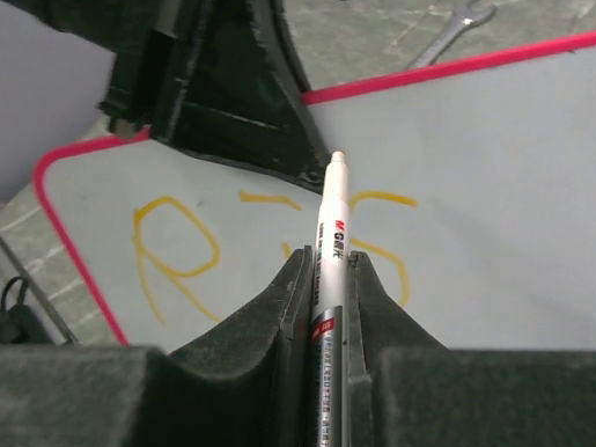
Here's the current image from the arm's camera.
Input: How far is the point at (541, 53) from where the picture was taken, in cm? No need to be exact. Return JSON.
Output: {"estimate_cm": 20}
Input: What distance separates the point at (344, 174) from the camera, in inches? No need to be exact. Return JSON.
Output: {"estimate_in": 7}
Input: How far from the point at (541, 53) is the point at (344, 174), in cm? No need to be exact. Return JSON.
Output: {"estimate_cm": 11}
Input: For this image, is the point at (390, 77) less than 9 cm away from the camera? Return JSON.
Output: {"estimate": false}
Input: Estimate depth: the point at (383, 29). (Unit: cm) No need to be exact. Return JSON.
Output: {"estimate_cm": 61}
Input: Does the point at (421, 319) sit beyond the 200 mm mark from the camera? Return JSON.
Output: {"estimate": true}
